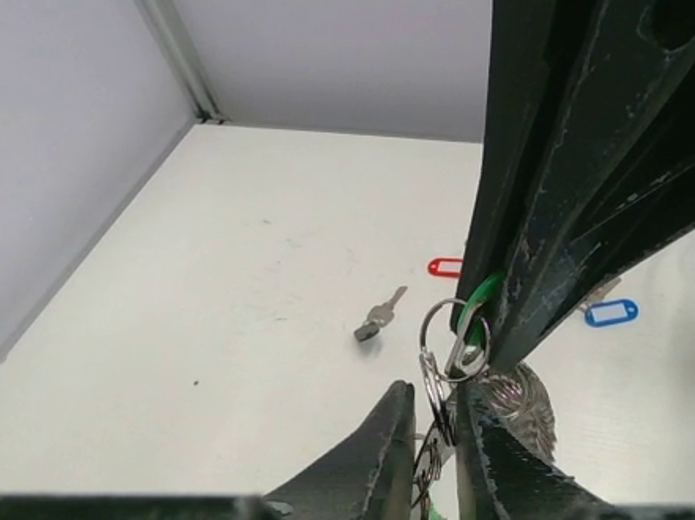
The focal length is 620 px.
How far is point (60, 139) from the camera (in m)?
0.707
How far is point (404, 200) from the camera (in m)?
0.701
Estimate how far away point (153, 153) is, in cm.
83.7
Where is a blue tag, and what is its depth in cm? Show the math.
Position in the image: (621, 311)
Opposite edges: (584, 317), (637, 308)
Apparent size = √((637 − 584)² + (317 − 308)²) = 54 px
True size ≈ 4.9 cm
Distance = focal length × true size ÷ apparent size = 620 × 4.9 ÷ 54 = 56.3 cm
